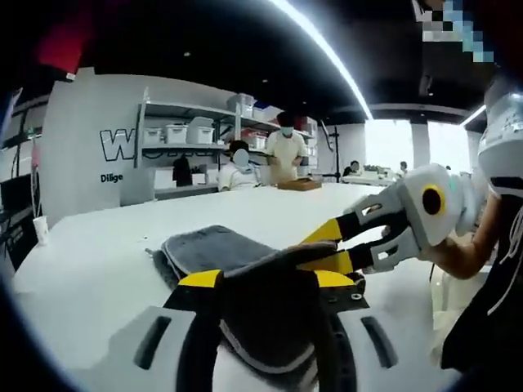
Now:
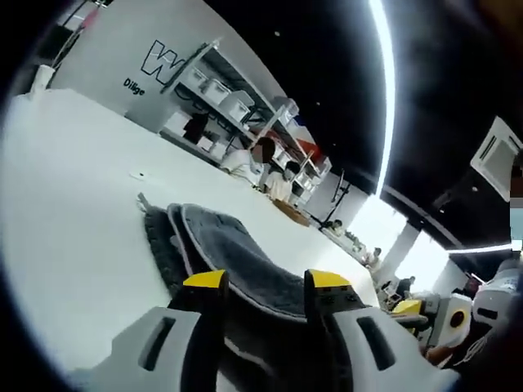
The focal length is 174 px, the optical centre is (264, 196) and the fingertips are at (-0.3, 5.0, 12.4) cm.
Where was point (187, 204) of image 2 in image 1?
[169, 238]
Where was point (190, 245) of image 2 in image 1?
[174, 264]
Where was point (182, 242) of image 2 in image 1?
[172, 264]
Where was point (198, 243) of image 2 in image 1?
[177, 261]
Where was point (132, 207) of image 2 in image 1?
[144, 260]
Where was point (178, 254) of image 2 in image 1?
[174, 273]
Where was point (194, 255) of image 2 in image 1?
[179, 270]
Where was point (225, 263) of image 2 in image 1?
[205, 266]
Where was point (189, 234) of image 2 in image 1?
[171, 257]
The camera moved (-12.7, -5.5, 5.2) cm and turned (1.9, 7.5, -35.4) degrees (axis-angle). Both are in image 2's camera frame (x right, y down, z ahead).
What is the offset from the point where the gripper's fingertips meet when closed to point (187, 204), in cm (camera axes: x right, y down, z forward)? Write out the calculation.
Same point in image 1: (169, 238)
Lens distortion: too large to triangulate
Estimated depth: about 22.6 cm
Right of the camera: about -10.8 cm
Down from the camera: about 1.2 cm
From the fingertips = (right, down, depth) - fingertips = (-10.8, 1.2, 22.6) - (-0.3, 5.0, 12.4) = (-10.5, -3.8, 10.2) cm
Between the fingers? no
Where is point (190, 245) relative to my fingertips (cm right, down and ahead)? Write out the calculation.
Same point in image 1: (174, 264)
Lens distortion: too large to triangulate
Estimated depth: about 17.0 cm
Right of the camera: about -8.0 cm
Down from the camera: about 5.3 cm
From the fingertips = (right, down, depth) - fingertips = (-8.0, 5.3, 17.0) - (-0.3, 5.0, 12.4) = (-7.7, 0.3, 4.6) cm
Between the fingers? no
